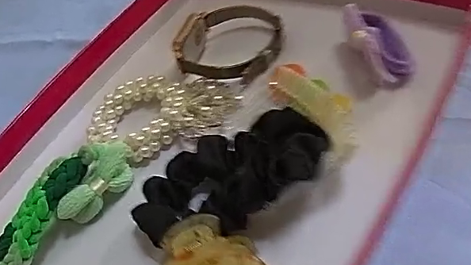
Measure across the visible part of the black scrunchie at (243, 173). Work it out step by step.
Actual size ≈ 8.2 cm
Edges: (149, 238), (307, 119)
Size in pixels = √((307 − 149)² + (238 − 119)²) = 198 px
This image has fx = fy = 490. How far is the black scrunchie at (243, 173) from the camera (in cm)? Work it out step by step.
Distance = focal length × actual size ÷ size in pixels = 490 × 8.2 ÷ 198 = 20.3 cm
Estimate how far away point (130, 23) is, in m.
0.31
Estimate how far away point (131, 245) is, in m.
0.22
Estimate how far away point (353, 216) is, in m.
0.19
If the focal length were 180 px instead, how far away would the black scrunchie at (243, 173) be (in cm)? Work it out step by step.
Distance = focal length × actual size ÷ size in pixels = 180 × 8.2 ÷ 198 = 7.5 cm
